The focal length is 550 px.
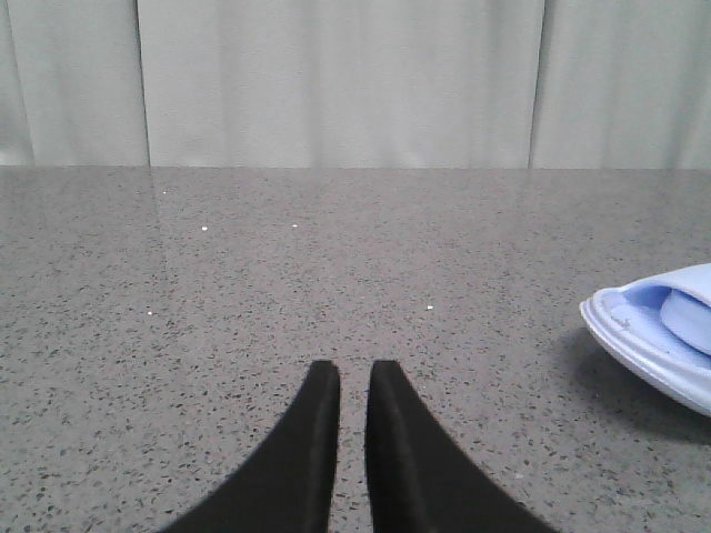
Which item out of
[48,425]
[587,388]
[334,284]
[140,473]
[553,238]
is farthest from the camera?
[553,238]

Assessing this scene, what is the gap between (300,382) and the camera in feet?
0.869

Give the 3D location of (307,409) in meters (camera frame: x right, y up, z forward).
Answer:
(-0.008, -0.027, 0.090)

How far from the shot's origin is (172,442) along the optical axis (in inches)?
8.91

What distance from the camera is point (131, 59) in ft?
1.860

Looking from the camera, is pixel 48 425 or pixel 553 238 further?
pixel 553 238

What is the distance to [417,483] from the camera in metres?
0.072

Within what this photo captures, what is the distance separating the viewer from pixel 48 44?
54.8cm

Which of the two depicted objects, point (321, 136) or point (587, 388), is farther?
point (321, 136)

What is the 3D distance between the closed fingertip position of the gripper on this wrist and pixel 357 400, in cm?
14.2

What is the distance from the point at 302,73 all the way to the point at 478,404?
17.57 inches

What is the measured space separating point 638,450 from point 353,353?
0.442 feet

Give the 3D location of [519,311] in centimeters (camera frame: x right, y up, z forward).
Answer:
(9.9, -4.1, 33.5)

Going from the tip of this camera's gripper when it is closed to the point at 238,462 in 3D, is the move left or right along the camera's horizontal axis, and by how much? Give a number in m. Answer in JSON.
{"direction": "left", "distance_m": 0.046}

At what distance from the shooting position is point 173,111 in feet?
1.935

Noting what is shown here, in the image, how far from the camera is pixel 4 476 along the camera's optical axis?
0.207m

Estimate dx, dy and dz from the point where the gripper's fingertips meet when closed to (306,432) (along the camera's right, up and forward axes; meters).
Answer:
(-0.007, 0.005, -0.033)

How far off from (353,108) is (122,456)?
0.481 metres

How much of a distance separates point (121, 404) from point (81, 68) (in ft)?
1.438

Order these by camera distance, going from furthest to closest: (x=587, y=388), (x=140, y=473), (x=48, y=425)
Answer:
(x=587, y=388)
(x=48, y=425)
(x=140, y=473)

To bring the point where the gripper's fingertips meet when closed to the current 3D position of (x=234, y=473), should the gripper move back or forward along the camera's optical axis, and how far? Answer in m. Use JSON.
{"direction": "back", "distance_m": 0.044}

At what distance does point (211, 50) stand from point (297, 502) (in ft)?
1.866

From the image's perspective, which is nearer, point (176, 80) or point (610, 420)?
point (610, 420)

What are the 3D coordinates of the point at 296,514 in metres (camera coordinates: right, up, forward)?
(-0.007, -0.031, 0.063)

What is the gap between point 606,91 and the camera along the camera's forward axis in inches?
25.15

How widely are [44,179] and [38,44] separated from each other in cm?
13.2

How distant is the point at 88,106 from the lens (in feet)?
1.895
